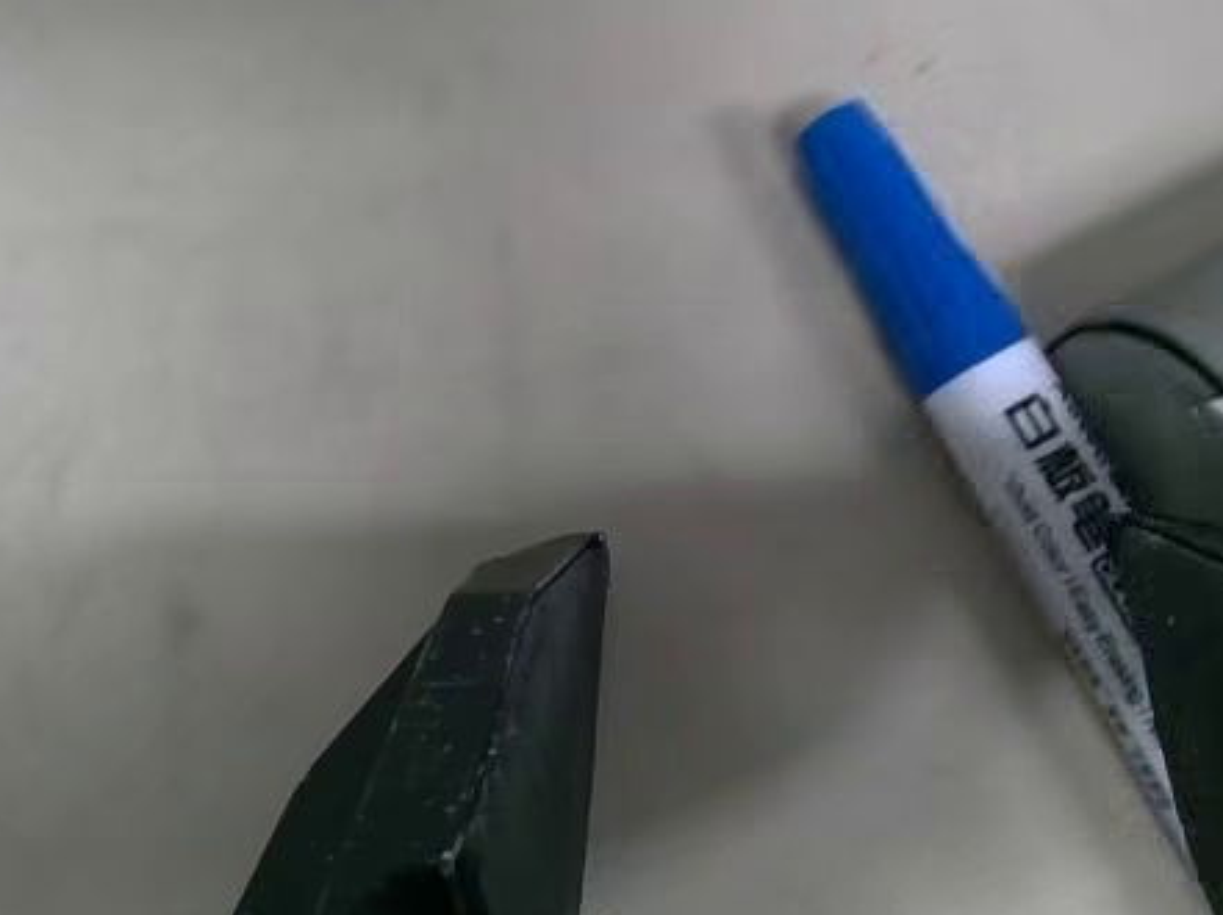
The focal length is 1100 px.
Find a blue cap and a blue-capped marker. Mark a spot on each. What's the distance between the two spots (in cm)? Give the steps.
Blue cap: at (941, 314), depth ≈ 11.5 cm
Blue-capped marker: at (991, 395), depth ≈ 11.3 cm
Offset in the image plane ≈ 1.0 cm
Depth offset = 11.5 − 11.3 = 0.2 cm
Distance = √(offset in the image plane² + depth offset²) = √(1.0² + 0.2²) = 1.0 cm
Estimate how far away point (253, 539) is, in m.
0.10
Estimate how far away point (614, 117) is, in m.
0.12
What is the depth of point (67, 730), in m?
0.09
